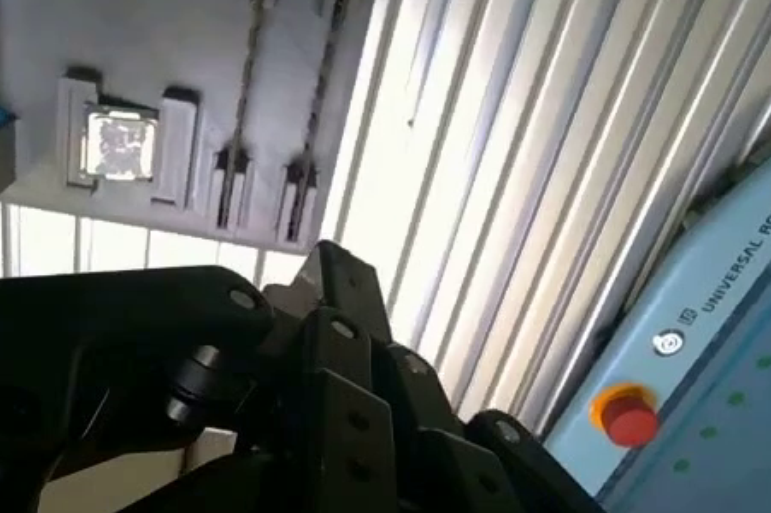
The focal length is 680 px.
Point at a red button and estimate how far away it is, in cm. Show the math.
Pixel: (631, 423)
Endpoints: (619, 399), (642, 445)
Apparent size = sqrt((642 - 619)^2 + (445 - 399)^2) = 51 px
Physical size: about 3.0 cm
Depth = focal length * physical size / apparent size = 680 * 3.0 / 51 = 40.0 cm
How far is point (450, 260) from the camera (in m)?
0.384
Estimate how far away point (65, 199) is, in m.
0.353
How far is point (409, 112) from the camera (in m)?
0.342
